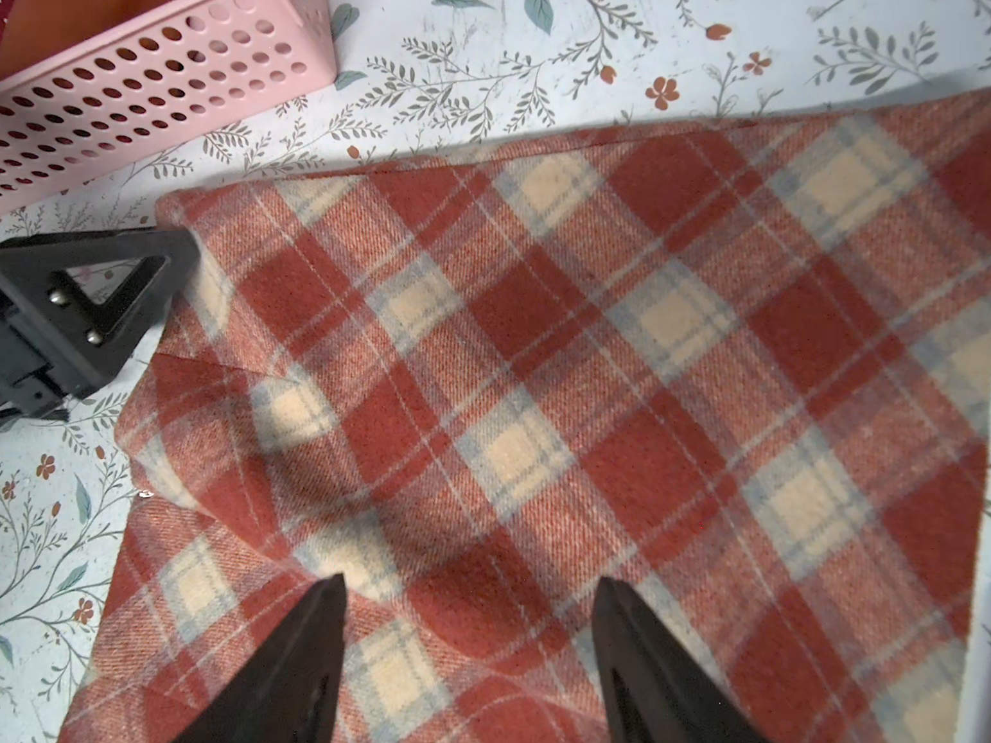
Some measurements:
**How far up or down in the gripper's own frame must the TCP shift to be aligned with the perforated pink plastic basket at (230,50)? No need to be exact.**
5 in up.

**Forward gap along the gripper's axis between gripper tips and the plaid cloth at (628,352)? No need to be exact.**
~5 in.

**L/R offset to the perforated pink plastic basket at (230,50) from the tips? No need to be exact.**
5 in to the left.

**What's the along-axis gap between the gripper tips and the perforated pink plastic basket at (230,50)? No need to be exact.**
~9 in.

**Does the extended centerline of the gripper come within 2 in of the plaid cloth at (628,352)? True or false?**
False.

